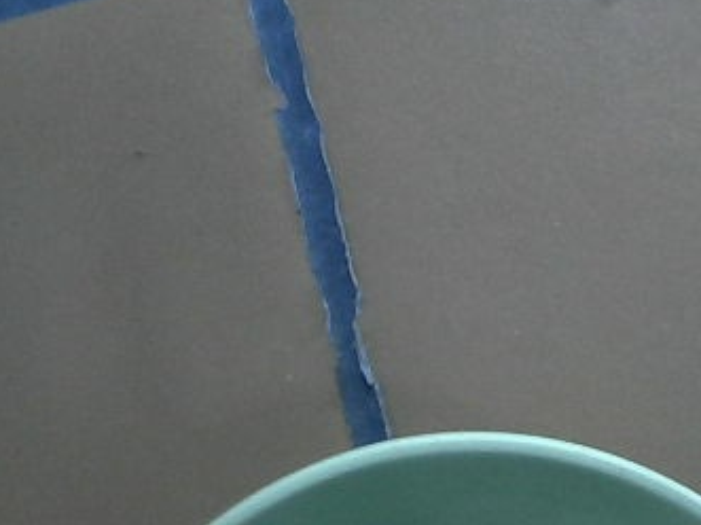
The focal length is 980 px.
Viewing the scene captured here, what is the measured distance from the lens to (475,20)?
23.5cm

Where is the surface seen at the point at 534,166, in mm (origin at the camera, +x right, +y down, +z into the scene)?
(43, -22, 224)

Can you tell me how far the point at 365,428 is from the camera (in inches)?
8.57

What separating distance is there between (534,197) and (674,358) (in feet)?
0.158

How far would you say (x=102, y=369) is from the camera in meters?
0.228

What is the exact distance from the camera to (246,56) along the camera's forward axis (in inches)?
9.53

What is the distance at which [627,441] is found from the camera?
0.207 metres

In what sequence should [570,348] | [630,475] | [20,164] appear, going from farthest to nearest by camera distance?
[20,164] → [570,348] → [630,475]

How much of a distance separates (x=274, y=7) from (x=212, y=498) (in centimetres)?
11.8

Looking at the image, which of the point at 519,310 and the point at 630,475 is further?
the point at 519,310

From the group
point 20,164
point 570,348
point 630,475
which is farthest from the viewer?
point 20,164

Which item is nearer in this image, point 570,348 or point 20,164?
point 570,348

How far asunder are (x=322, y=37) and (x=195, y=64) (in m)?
0.032

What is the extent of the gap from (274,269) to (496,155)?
0.058 m

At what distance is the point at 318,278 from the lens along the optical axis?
0.742 ft

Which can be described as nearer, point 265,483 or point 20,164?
point 265,483

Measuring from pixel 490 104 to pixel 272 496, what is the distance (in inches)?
4.23

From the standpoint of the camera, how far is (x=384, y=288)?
0.222 meters

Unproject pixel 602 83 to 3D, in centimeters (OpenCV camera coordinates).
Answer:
(5.9, -4.2, 22.6)

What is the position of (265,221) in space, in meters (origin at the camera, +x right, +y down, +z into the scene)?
(-0.019, -0.010, 0.231)

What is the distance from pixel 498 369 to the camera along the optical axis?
8.43 inches

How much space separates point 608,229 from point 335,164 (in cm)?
6.5

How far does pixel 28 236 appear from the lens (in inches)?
9.38
